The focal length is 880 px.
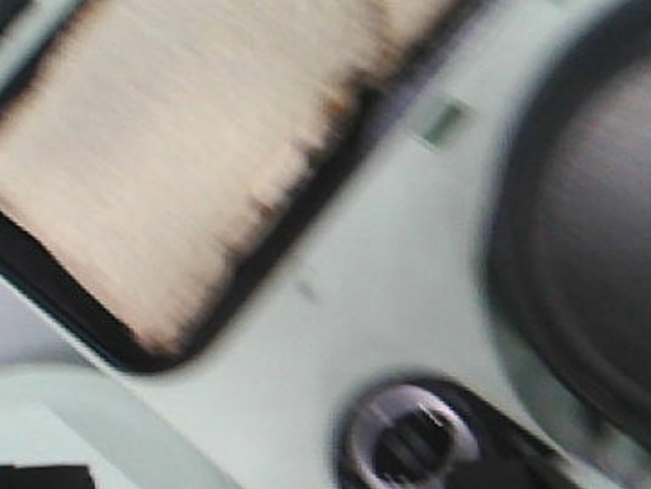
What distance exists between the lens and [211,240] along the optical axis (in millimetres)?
275

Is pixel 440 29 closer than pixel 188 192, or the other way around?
pixel 188 192

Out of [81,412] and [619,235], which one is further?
[81,412]

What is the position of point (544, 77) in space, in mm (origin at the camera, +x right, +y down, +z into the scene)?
(66, -50, 277)

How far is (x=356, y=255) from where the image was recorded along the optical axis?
287 millimetres

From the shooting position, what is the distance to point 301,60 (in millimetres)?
280

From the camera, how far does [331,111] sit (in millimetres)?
276

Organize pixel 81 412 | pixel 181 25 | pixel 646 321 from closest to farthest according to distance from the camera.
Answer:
pixel 646 321, pixel 181 25, pixel 81 412

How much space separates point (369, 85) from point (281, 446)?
120 millimetres

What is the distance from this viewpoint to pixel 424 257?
284 millimetres

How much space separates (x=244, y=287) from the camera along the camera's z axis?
28.9 cm

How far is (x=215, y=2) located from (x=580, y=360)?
159 mm

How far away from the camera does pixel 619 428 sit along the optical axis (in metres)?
0.26

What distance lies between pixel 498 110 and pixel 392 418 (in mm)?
109

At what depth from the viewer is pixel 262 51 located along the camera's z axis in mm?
282

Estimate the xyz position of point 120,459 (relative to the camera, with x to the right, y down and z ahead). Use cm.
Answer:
(-7.9, 8.3, 33.2)

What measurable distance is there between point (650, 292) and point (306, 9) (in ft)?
0.45

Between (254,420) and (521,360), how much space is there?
0.275 ft

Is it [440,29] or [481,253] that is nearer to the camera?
[481,253]

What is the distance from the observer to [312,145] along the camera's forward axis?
0.27 m

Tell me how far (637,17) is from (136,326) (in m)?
0.18

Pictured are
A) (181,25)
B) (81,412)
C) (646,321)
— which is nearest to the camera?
(646,321)

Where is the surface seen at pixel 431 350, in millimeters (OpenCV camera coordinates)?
(33, 33, 276)
